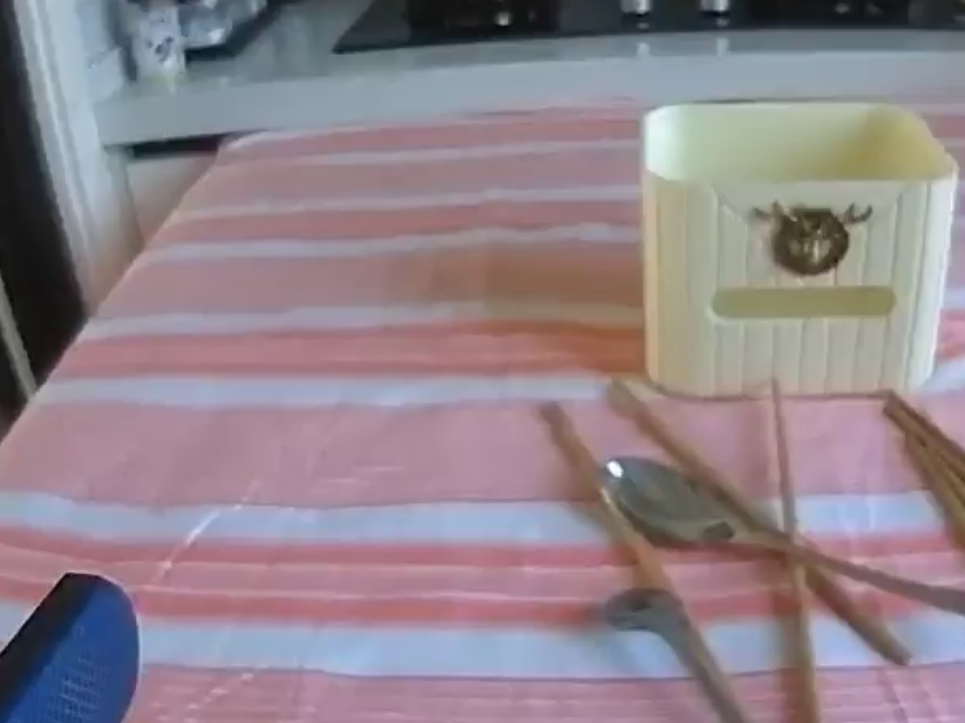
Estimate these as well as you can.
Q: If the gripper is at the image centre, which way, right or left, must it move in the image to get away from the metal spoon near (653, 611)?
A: left
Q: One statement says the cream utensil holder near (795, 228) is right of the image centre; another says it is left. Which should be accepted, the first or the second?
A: the first
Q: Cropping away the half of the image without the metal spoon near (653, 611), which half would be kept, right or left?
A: right
